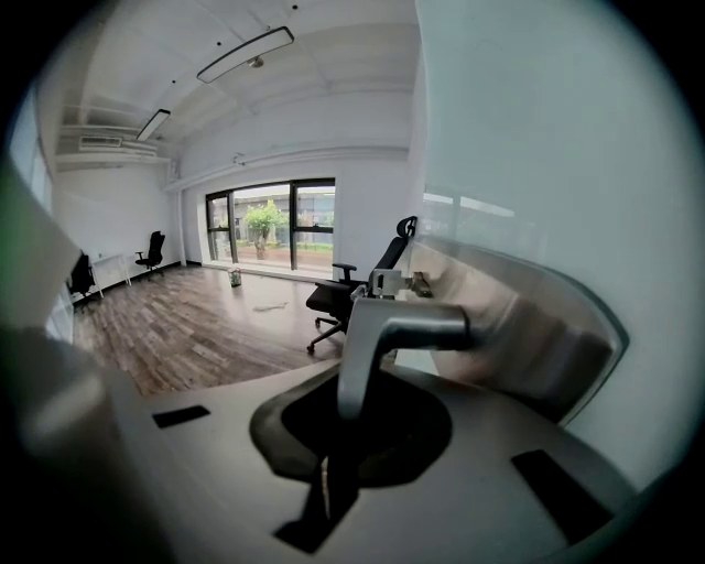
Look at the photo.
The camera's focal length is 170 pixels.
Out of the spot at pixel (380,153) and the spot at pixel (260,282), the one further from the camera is the spot at pixel (260,282).
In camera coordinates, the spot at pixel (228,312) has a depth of 1.78 metres.
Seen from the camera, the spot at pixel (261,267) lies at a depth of 3.34 metres.
